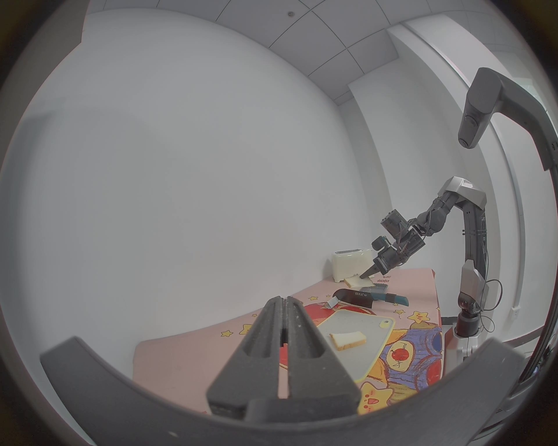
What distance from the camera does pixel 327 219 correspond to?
100.9 centimetres

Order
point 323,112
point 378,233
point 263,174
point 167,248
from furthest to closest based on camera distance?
point 378,233 > point 323,112 > point 263,174 > point 167,248

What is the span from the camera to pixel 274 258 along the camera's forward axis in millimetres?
663

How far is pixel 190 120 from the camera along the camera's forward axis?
0.482 meters

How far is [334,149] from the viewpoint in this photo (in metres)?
1.333

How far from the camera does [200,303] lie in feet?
1.407

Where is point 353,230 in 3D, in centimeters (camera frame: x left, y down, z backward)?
(-64.3, 6.5, -128.6)

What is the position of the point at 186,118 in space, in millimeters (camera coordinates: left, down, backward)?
(384, -420, -471)

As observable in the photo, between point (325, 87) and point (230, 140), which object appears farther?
point (325, 87)

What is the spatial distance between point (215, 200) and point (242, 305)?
40.3 centimetres

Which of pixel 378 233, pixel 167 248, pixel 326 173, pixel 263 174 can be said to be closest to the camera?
pixel 167 248

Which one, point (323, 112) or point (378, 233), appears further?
point (378, 233)

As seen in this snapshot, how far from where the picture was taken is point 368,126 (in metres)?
1.427

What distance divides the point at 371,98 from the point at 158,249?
2.383 metres

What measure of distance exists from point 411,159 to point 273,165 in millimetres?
1419

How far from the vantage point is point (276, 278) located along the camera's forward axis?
0.652m

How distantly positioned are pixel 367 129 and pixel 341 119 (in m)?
0.394

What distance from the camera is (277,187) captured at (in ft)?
2.440

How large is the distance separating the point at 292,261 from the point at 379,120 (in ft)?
5.956

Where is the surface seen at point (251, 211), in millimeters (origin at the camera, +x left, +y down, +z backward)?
(125, -49, -626)

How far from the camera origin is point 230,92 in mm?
633

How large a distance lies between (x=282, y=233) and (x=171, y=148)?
58.1 centimetres

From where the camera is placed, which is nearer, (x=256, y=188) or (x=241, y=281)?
(x=241, y=281)
